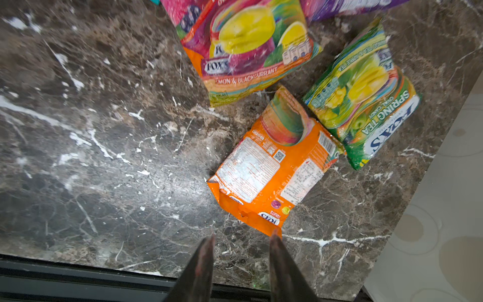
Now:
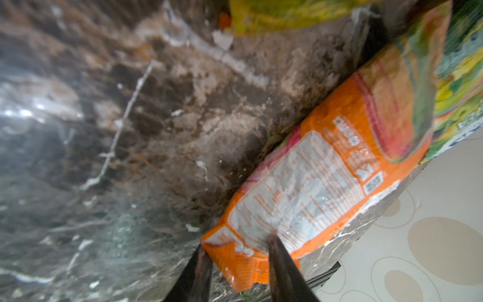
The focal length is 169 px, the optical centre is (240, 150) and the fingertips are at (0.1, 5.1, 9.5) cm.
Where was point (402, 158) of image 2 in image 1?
[291, 144]
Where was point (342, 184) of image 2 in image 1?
[263, 157]
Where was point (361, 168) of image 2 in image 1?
[269, 148]
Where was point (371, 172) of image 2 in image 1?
[273, 150]
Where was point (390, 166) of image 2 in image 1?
[284, 147]
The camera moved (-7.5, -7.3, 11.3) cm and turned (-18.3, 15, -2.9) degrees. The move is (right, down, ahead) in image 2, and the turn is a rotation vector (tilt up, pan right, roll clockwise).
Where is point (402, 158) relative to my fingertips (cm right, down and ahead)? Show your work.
Match in image 1: (291, 144)
Lens distortion: small
With the camera's turn undone = (291, 144) rotated by (18.3, -15, 2.9) degrees = (248, 90)
Parallax in x = 248 − 402 = -154 px
Pixels from centre = 248 − 240 = 8 px
Depth = (focal length × move right − pixels from centre × move ahead) ÷ parallax = (169 × (-7.5) − 8 × 11.3) ÷ (-154) = (-1267.5 − 90.4) ÷ (-154) = -1357.9 ÷ (-154) = 8.8 cm
Right of the camera = (x − centre x) × depth ÷ focal length = (402 − 240) × 8.8 ÷ 169 = 8.4 cm
Down from the camera = (y − centre y) × depth ÷ focal length = (158 − 150) × 8.8 ÷ 169 = 0.4 cm
Offset = (right, down, depth) − fingertips = (8.4, 0.4, 8.8) − (0.1, 5.1, 9.5) = (8.3, -4.7, -0.7) cm
Would closing now pinch that exact spot? no
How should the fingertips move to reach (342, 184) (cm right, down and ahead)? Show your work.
Match in image 1: (263, 157)
Lens distortion: small
With the camera's turn undone = (263, 157) rotated by (18.3, -15, 2.9) degrees = (219, 102)
Parallax in x = 219 − 342 = -123 px
Pixels from centre = 219 − 240 = -21 px
Depth = (focal length × move right − pixels from centre × move ahead) ÷ parallax = (169 × (-7.5) − (-21) × 11.3) ÷ (-123) = (-1267.5 − (-237.3)) ÷ (-123) = -1030.2 ÷ (-123) = 8.4 cm
Right of the camera = (x − centre x) × depth ÷ focal length = (342 − 240) × 8.4 ÷ 169 = 5.1 cm
Down from the camera = (y − centre y) × depth ÷ focal length = (184 − 150) × 8.4 ÷ 169 = 1.7 cm
Offset = (right, down, depth) − fingertips = (5.1, 1.7, 8.4) − (0.1, 5.1, 9.5) = (5.0, -3.4, -1.1) cm
Would closing now pinch that exact spot? no
